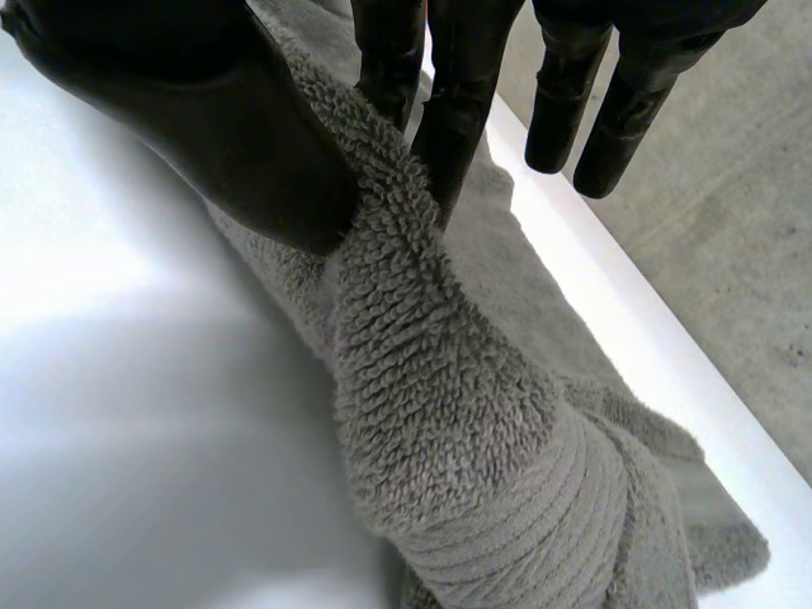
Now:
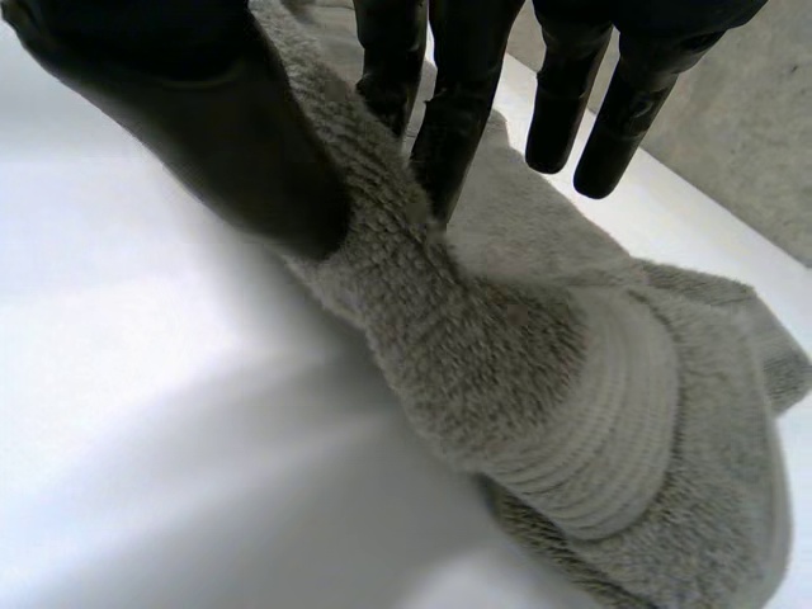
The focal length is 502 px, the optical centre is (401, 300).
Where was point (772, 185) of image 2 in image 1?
[746, 335]
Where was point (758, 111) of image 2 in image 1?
[749, 259]
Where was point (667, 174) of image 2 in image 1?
[651, 294]
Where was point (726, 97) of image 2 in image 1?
[723, 237]
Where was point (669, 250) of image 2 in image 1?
[638, 373]
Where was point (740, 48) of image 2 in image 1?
[747, 196]
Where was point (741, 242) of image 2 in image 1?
[706, 383]
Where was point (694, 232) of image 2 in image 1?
[665, 360]
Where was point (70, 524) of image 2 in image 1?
out of view
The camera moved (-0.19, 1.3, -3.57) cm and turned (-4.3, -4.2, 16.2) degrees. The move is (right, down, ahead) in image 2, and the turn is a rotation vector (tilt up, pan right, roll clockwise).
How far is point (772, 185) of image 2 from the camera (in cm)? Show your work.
Match in image 1: (746, 335)
Lens distortion: small
Without the rotation = (746, 335) rotated by (4.3, 4.2, -16.2) degrees = (795, 190)
Disparity in x = 795 - 772 = 23 px
Pixels from centre = 795 - 401 = 394 px
Depth = (focal length · move right - pixels from centre · move ahead) / disparity = (502 · (-0.19) - 394 · (-3.57)) / 23 = (-95.38 - (-1406.58)) / 23 = 1311.2 / 23 = 57.0 cm
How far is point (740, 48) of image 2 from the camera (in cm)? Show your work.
Match in image 1: (747, 196)
Lens distortion: small
Without the rotation = (747, 196) rotated by (4.3, 4.2, -16.2) degrees = (761, 43)
Disparity in x = 761 - 740 = 21 px
Pixels from centre = 761 - 401 = 360 px
Depth = (focal length · move right - pixels from centre · move ahead) / disparity = (502 · (-0.19) - 360 · (-3.57)) / 21 = (-95.38 - (-1285.2)) / 21 = 1189.82 / 21 = 56.7 cm
